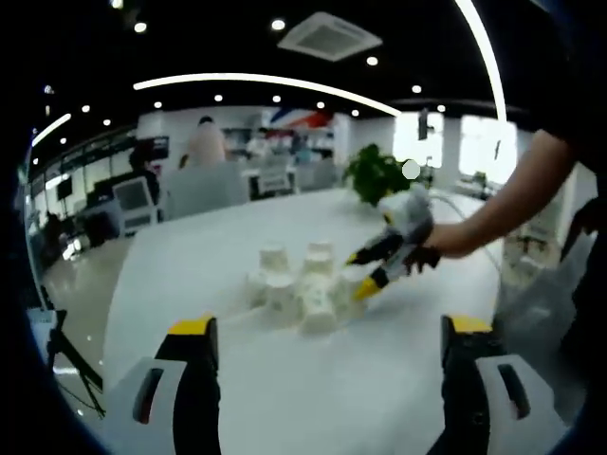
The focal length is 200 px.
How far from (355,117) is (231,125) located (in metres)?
4.237

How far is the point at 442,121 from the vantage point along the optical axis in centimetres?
428.0

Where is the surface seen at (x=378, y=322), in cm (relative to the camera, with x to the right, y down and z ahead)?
(9.5, 15.9, 32.7)

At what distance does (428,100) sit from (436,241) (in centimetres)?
534.6

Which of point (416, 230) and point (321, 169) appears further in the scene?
point (321, 169)

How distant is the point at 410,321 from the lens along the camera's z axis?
1.061 ft

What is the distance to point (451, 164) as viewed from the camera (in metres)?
4.457

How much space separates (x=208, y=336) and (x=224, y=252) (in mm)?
539

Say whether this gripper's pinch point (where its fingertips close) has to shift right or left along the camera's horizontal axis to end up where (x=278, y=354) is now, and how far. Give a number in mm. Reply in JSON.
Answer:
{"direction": "left", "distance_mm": 69}

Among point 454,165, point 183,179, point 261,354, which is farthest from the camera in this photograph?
point 454,165

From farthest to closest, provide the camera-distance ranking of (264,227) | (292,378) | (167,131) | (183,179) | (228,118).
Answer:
(228,118)
(167,131)
(183,179)
(264,227)
(292,378)

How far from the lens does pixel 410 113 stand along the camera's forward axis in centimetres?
476.9

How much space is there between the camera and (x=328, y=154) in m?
5.989

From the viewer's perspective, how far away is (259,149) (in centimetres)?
400.9

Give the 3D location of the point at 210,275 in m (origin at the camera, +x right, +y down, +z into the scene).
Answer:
(-0.290, 0.105, 0.442)

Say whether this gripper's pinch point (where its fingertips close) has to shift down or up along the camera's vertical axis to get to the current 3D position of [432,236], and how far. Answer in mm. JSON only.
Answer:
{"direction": "up", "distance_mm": 46}

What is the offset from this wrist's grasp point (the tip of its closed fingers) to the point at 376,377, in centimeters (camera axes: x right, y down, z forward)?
(7.4, 15.2, 10.0)

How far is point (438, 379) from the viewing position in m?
0.202

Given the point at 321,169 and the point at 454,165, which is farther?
the point at 454,165

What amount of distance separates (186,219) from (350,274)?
3.014 feet

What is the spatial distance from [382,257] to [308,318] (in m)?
0.175

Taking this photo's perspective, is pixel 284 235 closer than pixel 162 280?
No

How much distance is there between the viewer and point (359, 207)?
3.450ft

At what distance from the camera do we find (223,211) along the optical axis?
953mm

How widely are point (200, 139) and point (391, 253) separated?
97.86 inches

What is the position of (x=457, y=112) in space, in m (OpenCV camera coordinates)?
(3.574, -3.281, 3.852)

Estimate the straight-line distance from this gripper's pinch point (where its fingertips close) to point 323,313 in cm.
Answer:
18.2
